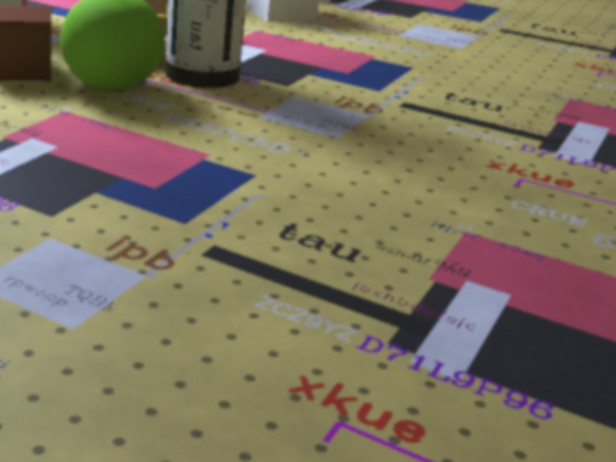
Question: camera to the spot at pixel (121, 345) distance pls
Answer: 412 mm

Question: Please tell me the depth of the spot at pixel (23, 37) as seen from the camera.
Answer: 693 mm

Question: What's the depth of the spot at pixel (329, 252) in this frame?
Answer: 515 mm

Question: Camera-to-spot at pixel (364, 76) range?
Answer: 812 mm

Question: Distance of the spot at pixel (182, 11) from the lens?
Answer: 713 mm

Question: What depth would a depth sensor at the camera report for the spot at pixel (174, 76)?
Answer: 742 mm

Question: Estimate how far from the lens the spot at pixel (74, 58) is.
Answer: 675 mm

